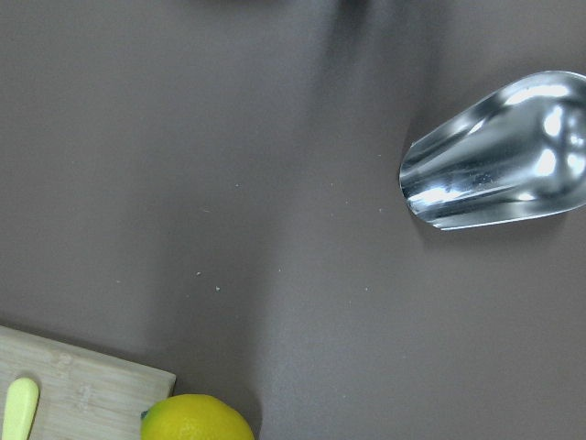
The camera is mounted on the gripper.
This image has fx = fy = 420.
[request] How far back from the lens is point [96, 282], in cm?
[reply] 34.0
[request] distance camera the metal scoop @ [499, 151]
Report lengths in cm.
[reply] 31.0
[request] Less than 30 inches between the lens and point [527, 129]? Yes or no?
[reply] yes
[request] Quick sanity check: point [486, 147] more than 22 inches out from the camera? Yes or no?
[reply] no
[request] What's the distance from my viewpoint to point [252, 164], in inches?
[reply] 13.3
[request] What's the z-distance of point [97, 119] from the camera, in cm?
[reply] 33.7
